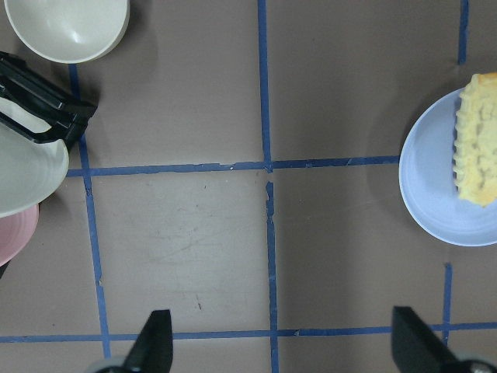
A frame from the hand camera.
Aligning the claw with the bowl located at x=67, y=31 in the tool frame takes 239 millimeters to the left and 216 millimeters up.
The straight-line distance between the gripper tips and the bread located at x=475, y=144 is 390 millimeters.
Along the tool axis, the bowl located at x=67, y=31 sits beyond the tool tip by 305 millimeters.
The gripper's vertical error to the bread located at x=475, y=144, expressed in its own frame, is 79 millimeters up.
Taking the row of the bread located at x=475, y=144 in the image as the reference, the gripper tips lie below it.
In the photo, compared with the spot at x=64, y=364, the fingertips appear higher.
